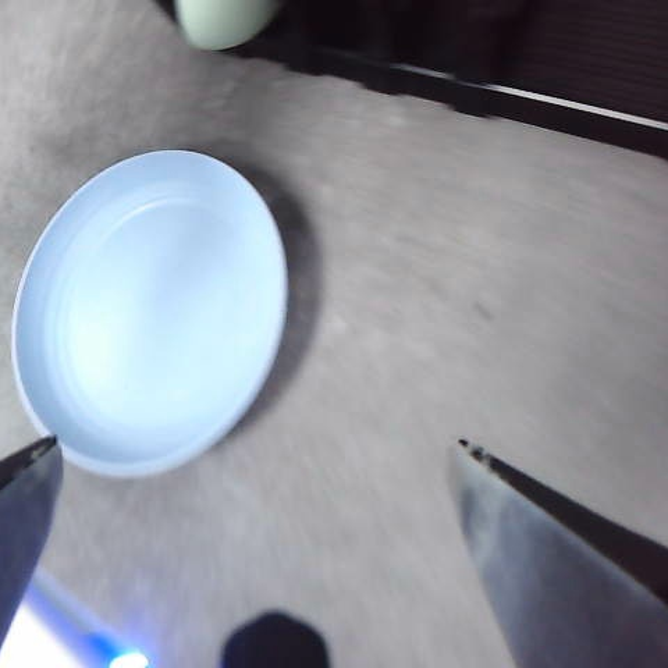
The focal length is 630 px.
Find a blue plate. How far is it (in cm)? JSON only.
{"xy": [152, 306], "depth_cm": 40.0}
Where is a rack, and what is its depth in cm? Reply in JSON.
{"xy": [590, 105], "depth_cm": 29.5}
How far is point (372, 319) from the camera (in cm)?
34.0
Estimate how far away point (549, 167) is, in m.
0.316
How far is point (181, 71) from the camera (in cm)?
43.6
